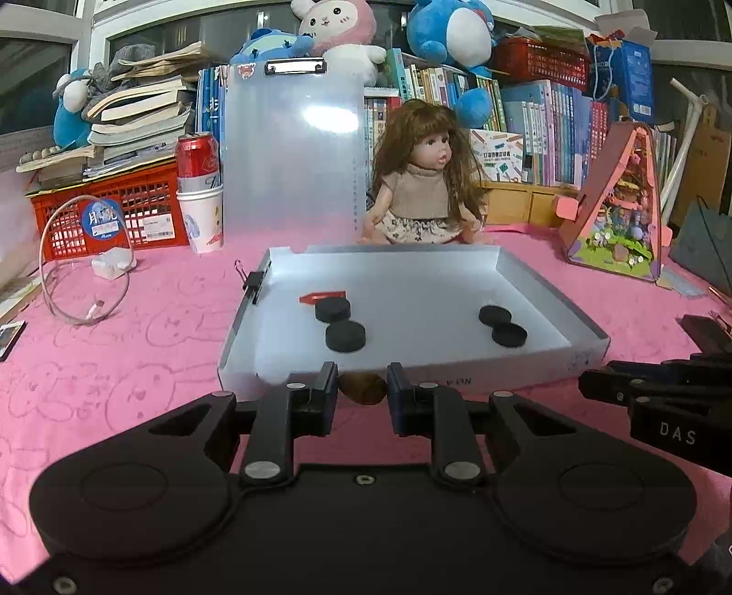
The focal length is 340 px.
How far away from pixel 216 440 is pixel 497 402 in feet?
0.249

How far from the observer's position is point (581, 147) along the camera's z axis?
0.615 metres

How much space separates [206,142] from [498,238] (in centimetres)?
51.0

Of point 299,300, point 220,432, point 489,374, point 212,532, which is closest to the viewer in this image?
point 212,532

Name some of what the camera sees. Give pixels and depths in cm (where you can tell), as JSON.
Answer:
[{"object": "binder clip", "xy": [254, 284], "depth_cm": 31.2}, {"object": "red basket", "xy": [114, 211], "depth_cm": 48.5}, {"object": "shallow white box", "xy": [457, 373], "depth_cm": 21.7}, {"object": "paper cup", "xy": [202, 221], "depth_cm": 47.3}, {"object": "clear clipboard", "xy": [293, 156]}, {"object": "doll", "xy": [427, 183], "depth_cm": 50.4}]

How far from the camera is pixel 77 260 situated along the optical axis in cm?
45.7

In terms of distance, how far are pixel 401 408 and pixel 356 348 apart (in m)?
0.180

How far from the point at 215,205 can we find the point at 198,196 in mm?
34

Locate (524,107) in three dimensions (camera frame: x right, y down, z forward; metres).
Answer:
(0.316, -0.357, 0.551)

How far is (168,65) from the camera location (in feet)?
1.316

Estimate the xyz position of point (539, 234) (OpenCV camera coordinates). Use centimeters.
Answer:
(34.1, -10.5, 60.1)

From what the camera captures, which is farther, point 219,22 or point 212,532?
point 219,22

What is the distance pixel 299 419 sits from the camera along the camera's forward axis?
3.74 inches

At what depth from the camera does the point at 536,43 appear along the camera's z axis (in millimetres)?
507

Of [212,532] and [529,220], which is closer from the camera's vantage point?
[212,532]

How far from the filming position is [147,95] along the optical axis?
0.411 metres

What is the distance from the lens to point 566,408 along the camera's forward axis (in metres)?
0.214

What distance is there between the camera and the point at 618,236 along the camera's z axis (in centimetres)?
43.4
